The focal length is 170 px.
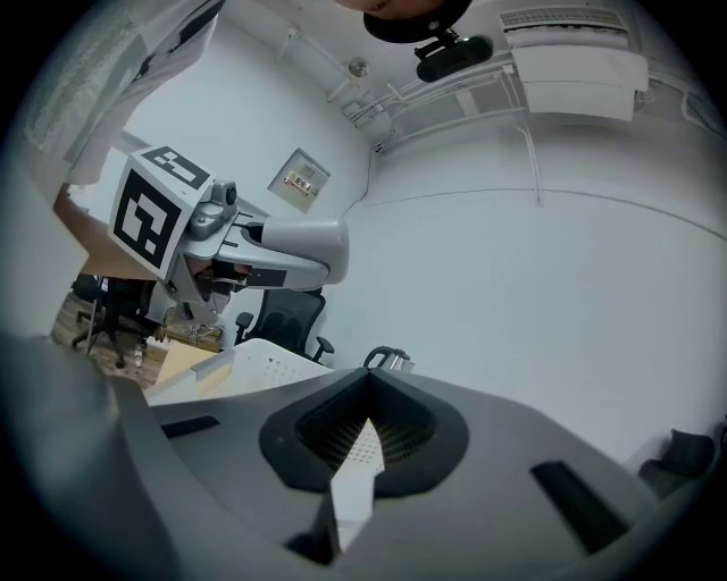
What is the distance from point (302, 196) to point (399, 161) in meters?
1.19

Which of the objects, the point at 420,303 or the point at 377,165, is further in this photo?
the point at 377,165

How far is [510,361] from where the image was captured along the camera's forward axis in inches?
23.30

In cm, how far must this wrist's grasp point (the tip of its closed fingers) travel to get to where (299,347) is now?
139.0

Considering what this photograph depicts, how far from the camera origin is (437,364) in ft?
2.65

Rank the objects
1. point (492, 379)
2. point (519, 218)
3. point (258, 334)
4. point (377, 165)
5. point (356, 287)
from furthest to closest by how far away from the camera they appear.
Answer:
point (377, 165) → point (356, 287) → point (258, 334) → point (519, 218) → point (492, 379)

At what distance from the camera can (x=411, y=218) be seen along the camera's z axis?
1327mm

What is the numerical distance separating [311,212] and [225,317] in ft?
4.34

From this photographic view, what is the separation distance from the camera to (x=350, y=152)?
1765mm

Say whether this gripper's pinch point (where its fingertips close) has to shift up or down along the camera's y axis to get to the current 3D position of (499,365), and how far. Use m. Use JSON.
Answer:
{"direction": "down", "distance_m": 0.308}

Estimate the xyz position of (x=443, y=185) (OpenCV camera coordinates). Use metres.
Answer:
(0.632, -0.820, 1.214)

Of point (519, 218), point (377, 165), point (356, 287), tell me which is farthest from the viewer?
point (377, 165)

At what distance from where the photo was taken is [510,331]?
2.094 feet

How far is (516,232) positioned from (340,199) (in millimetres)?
1718

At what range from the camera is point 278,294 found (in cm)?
130.1

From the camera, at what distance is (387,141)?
1.80 metres

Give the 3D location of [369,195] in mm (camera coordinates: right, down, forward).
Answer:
(45, -1066, 1886)

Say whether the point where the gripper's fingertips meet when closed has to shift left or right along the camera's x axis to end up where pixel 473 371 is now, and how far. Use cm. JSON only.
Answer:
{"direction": "right", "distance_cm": 51.3}

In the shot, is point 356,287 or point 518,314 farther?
point 356,287

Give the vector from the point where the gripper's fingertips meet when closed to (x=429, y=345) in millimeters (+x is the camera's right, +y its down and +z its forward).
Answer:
(357, 273, 772)

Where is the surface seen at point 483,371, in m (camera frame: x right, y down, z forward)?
(0.542, 0.397, 0.655)

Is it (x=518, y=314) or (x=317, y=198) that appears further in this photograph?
(x=317, y=198)

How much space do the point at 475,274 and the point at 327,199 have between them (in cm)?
162.5

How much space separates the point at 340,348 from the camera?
1.32 m

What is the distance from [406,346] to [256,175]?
1859 mm

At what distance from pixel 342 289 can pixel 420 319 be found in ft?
2.72

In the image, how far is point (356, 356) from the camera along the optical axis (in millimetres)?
1180
